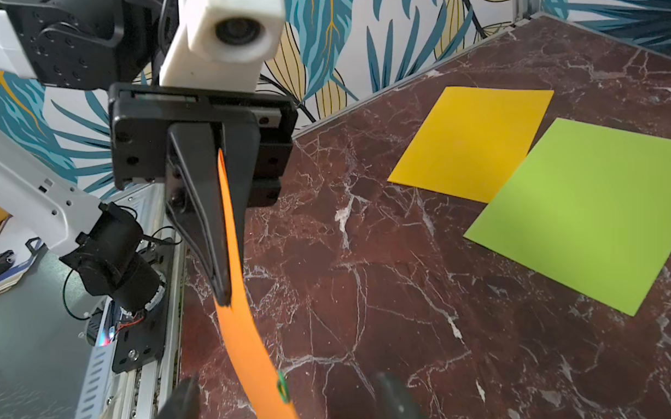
Can you measure the yellow sheet near x=468, y=139 to the spot at pixel x=228, y=281?
~46.2cm
depth of the yellow sheet near x=468, y=139
~53.9cm
Given the spot at pixel x=297, y=74 and the spot at pixel x=228, y=281, return the one closer to the camera.
the spot at pixel x=228, y=281
Distance of the spot at pixel x=13, y=418 from the lens?
~44.9cm
Next: depth of the spot at pixel x=1, y=341 minus depth of the spot at pixel x=478, y=265.
~13.5cm
Tell me the distance between the spot at pixel x=478, y=265 and the spot at pixel x=184, y=55.
~35.6cm
How far into the scene is the spot at pixel x=184, y=55, counting from the camera?
~16.0cm
Quick one: depth of the spot at pixel x=273, y=148?
~21.8cm
